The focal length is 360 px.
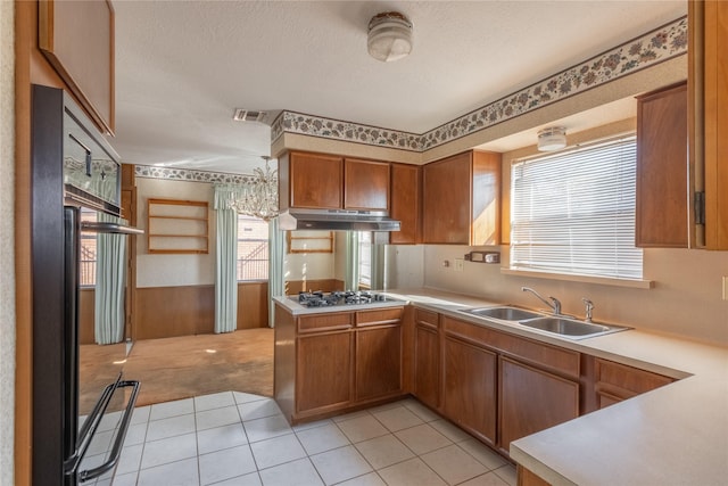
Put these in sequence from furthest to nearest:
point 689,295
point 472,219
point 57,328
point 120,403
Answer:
point 472,219 > point 689,295 > point 120,403 > point 57,328

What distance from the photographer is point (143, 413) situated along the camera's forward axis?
295 centimetres

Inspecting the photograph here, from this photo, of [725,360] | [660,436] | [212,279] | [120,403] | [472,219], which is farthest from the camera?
[212,279]

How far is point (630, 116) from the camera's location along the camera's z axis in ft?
7.18

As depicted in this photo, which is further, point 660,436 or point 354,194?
point 354,194

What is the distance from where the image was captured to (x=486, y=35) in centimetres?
182

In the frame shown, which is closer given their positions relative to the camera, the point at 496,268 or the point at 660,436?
the point at 660,436

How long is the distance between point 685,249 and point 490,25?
156 centimetres

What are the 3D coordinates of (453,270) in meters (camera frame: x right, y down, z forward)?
(0.90, 0.28, 3.65)

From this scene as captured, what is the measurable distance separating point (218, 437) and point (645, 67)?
3.46 metres

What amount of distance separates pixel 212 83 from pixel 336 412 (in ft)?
8.51

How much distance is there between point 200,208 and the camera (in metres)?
5.56

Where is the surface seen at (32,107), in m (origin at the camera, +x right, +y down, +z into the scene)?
(-0.65, -0.26, 0.70)

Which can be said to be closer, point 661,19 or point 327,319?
point 661,19

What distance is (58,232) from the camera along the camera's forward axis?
29.3 inches

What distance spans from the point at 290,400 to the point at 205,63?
2402mm

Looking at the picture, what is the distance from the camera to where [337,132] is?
3143mm

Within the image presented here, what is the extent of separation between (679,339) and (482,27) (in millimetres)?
1919

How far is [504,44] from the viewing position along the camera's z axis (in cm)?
191

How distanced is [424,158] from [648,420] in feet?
9.45

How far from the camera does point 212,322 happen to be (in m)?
5.63

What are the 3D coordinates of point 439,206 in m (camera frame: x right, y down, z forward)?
(0.71, -0.34, 3.37)

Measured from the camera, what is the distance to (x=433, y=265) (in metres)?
3.93
